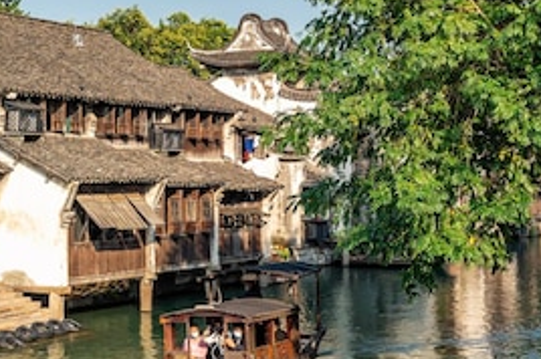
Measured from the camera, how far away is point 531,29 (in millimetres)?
20074

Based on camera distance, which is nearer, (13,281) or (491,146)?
(491,146)

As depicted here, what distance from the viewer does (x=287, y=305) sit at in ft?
100

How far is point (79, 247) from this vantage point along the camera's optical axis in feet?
134

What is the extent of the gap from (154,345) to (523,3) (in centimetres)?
1899

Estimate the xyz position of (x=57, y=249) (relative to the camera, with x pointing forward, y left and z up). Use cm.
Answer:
(3978, 741, -242)

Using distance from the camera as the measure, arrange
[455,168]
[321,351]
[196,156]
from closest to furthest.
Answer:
[455,168]
[321,351]
[196,156]

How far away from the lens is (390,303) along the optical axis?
47.4 meters

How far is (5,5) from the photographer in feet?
259

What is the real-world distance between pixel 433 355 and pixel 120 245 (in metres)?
13.9

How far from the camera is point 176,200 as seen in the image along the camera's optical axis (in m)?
46.6

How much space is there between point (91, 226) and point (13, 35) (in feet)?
35.5

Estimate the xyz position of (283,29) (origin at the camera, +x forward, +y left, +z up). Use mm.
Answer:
(74505, -849, 9798)

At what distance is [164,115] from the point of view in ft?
164

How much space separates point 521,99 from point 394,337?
1872cm

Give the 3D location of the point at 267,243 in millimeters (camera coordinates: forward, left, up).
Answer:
(53575, 148, -2959)

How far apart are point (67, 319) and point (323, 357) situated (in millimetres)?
10398

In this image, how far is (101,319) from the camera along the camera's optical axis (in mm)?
41911

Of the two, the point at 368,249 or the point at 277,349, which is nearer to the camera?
the point at 368,249

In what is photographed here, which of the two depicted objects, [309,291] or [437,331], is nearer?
[437,331]

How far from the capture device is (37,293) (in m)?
40.2

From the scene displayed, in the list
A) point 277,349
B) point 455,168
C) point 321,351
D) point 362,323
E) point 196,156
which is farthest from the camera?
point 196,156

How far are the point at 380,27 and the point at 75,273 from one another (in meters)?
21.8
